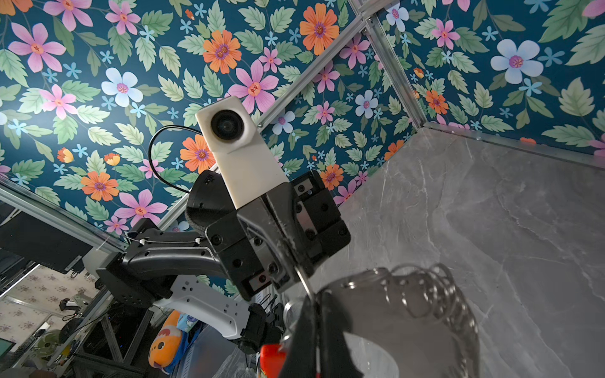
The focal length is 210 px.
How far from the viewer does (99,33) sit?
20.27 inches

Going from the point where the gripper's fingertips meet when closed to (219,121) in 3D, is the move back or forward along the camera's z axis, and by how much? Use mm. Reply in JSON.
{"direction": "forward", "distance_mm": 57}

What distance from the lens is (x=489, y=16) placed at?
385 mm

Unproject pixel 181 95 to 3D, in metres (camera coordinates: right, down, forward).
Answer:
(-0.386, -0.232, 0.601)

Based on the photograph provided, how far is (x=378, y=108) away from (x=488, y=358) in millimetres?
669

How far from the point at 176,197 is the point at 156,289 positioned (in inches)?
15.83

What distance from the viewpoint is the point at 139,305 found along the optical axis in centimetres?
35.1

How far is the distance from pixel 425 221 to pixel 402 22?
1.597ft

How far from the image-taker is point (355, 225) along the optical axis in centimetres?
67.1

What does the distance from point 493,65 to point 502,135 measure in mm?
189

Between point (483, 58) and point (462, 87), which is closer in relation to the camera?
point (483, 58)

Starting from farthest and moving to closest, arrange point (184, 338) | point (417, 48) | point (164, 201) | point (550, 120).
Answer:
point (184, 338), point (164, 201), point (417, 48), point (550, 120)

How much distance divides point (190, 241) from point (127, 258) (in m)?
0.10

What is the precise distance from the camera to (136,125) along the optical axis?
0.60 metres

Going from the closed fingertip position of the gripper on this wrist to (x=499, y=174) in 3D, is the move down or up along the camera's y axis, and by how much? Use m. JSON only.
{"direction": "up", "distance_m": 0.068}

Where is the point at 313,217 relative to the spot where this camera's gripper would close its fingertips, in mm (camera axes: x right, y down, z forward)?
(-2, -22, 87)

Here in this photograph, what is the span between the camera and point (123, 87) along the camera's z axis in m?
0.56

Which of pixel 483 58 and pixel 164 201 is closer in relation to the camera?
pixel 483 58

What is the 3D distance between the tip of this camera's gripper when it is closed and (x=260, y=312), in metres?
0.53

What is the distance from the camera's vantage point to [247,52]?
60.5 cm

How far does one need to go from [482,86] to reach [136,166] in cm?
95.1

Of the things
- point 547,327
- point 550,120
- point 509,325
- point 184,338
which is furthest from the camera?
point 184,338

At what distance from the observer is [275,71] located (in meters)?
0.64

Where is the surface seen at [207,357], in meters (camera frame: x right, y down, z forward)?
(-0.380, 0.568, 0.733)

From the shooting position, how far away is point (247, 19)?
58.0 cm

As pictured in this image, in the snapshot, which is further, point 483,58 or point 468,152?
point 468,152

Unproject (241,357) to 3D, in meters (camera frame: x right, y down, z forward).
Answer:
(-0.224, 0.485, 0.629)
